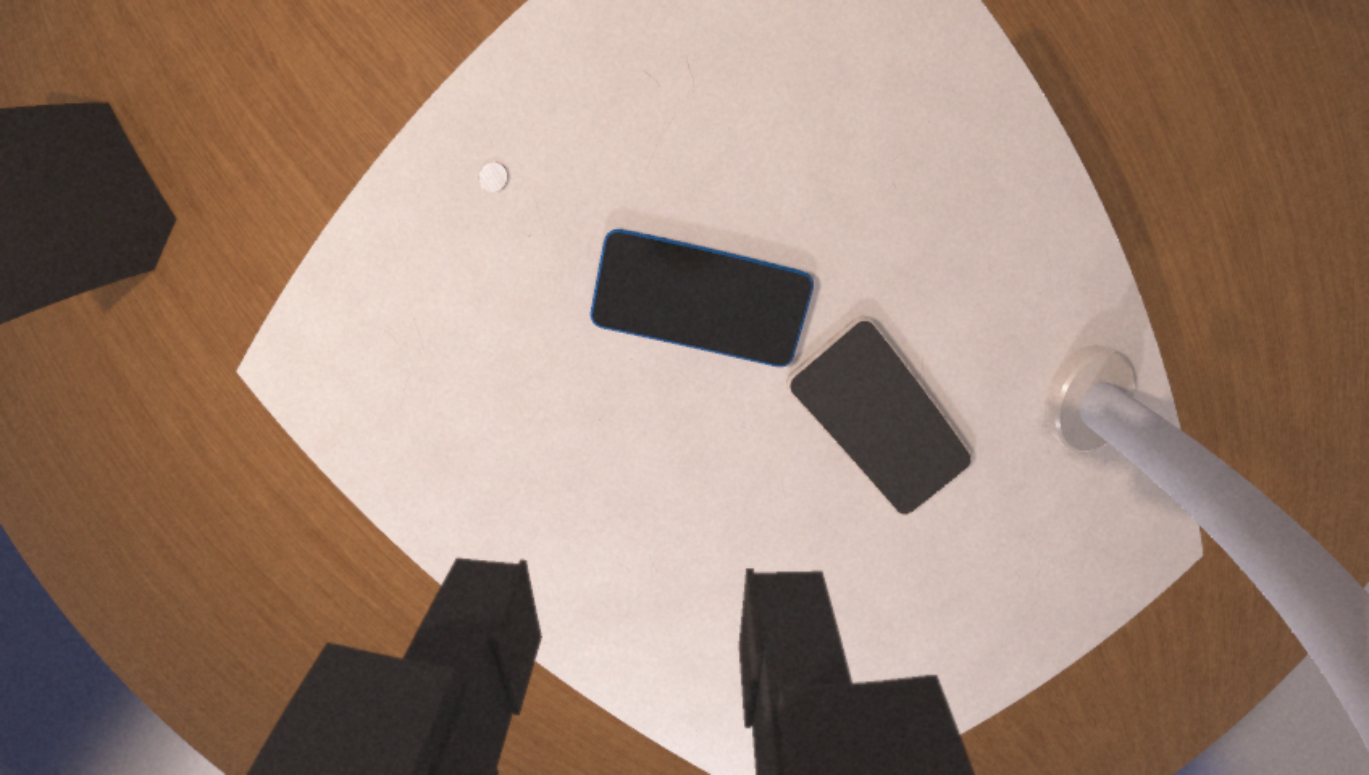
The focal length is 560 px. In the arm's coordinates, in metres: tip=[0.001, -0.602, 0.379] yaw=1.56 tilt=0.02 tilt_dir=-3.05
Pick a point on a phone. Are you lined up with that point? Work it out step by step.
Phone: at (699, 297)
Spot straight below the gripper: (679, 297)
Gap right in the image ≈ 0.013 m
Gap up in the image ≈ 0.000 m
Image right, in the arm's axes = (cos(yaw), sin(yaw)) = (cos(1.56), sin(1.56)) = (0.011, 1.000)
Image up, in the arm's axes = (-sin(yaw), cos(yaw)) = (-1.000, 0.011)
Move = gap right × image right + gap up × image up = 0.013 × (0.011, 1.000) + 0.000 × (-1.000, 0.011) = (0.000, 0.013) m
Target = tip + move = (0.001, -0.602) + (0.000, 0.013) = (0.001, -0.589) m
Length of the move = √(0.000² + 0.013²) = 0.013 m
Lined up (within 0.02 m)? 0.013 < 0.02, so yes
